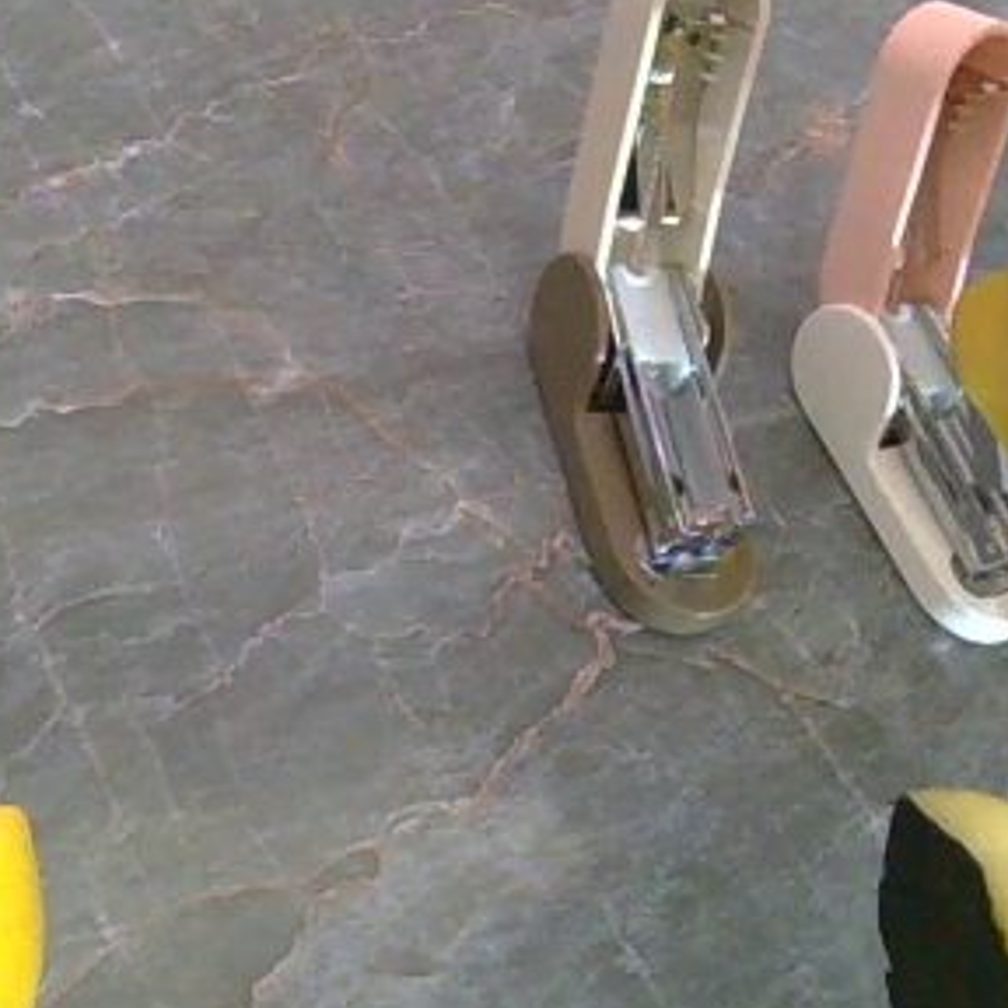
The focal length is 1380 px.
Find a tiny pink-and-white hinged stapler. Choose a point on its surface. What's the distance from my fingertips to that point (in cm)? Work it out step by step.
Where the fingertips would meet: pixel (459, 869), depth ~ 9.4 cm
Tiny pink-and-white hinged stapler: pixel (929, 470), depth ~ 25.0 cm
Forward = object depth - fingertip depth = 25.0 - 9.4 = 15.6 cm
Right of the fingertips ~ 8.7 cm
Down from the fingertips ~ -1.5 cm
Straight-line distance = sqrt(forward**2 + right**2 + down**2) = sqrt(15.6**2 + 8.7**2 + (-1.5)**2) = 17.9 cm
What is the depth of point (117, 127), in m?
0.250
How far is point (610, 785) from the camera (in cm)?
20.7
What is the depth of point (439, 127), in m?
0.279
